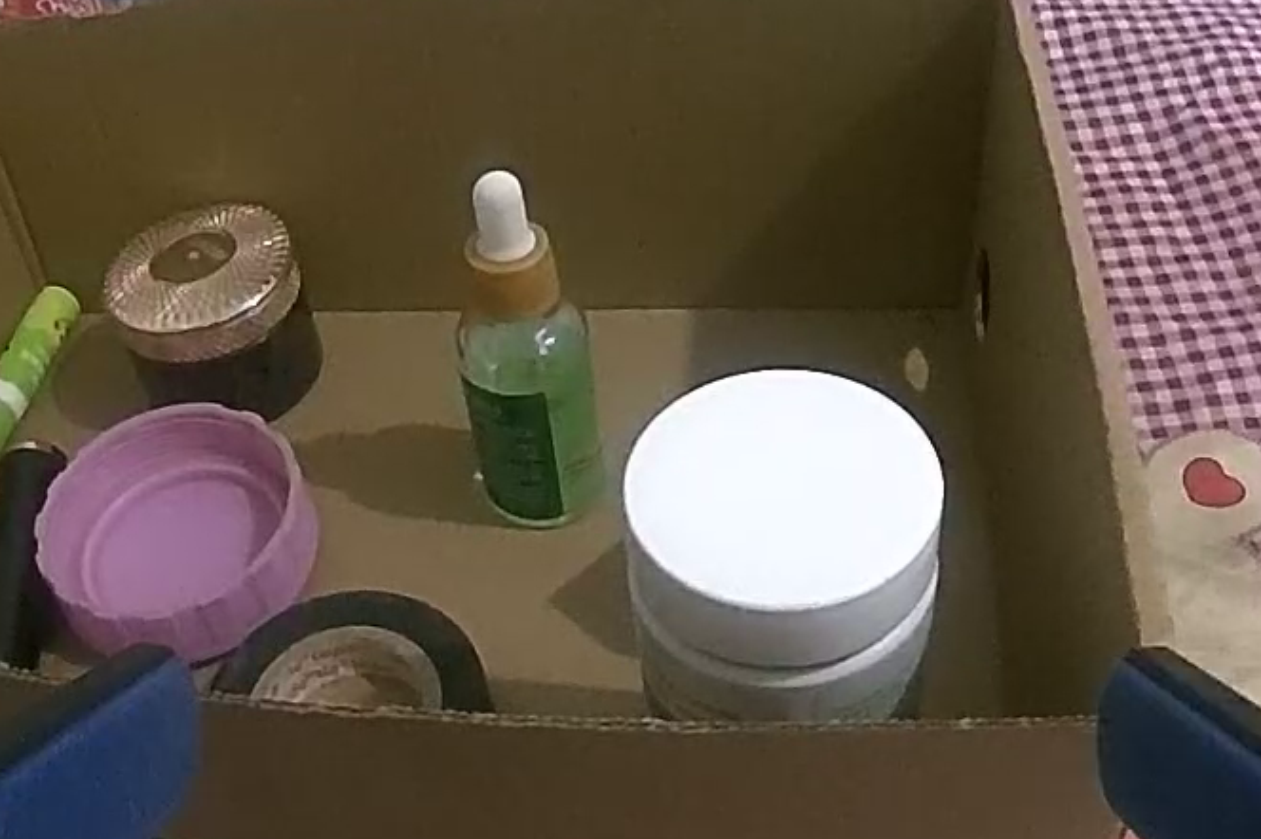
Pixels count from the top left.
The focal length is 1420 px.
### To guide a person at the camera from the green dropper bottle near x=525, y=344 to the gold-lidded jar, do I say go left or right?
left

### Asked which side of the green dropper bottle near x=525, y=344 the gold-lidded jar is on, which answer would be a lie, right or left?
right

